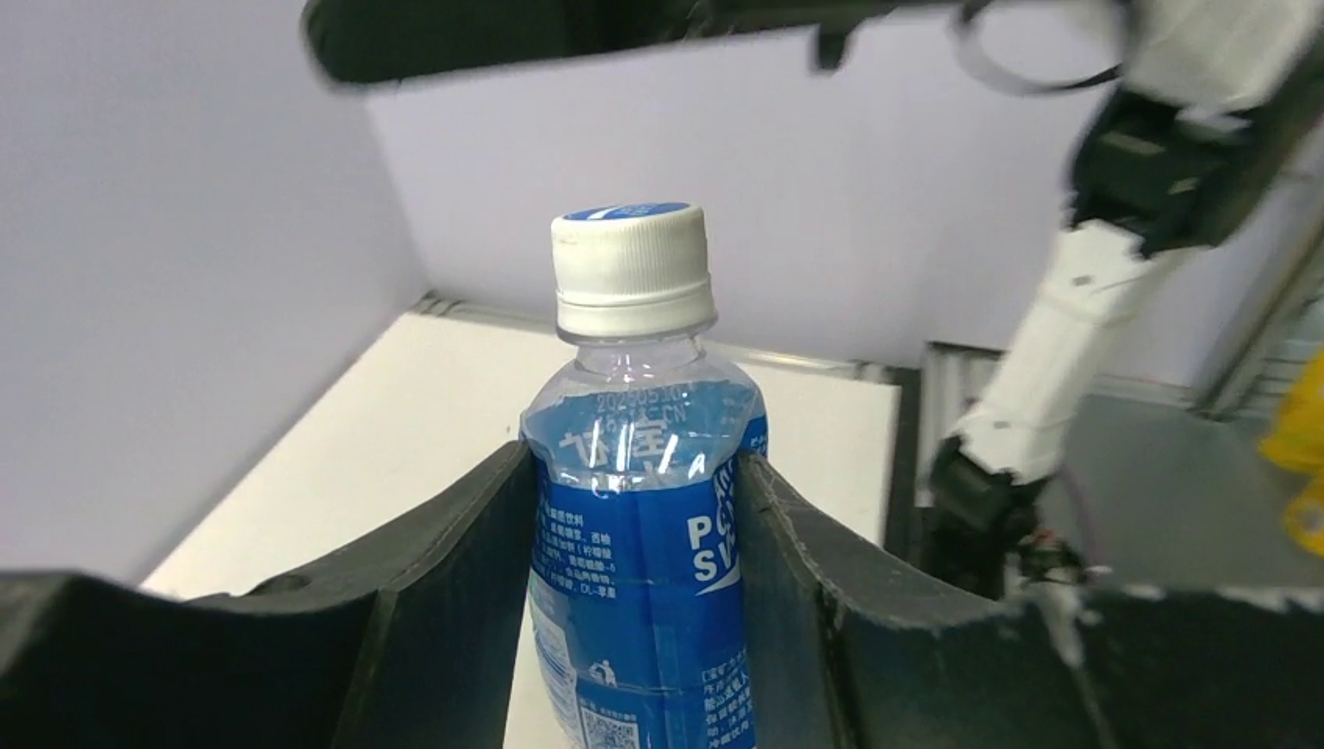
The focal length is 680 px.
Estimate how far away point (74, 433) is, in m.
0.600
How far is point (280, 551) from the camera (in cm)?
69.8
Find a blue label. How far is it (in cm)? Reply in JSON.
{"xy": [645, 209], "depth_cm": 12.5}
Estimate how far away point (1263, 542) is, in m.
0.618
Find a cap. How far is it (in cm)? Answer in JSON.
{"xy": [626, 248], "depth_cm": 11.9}
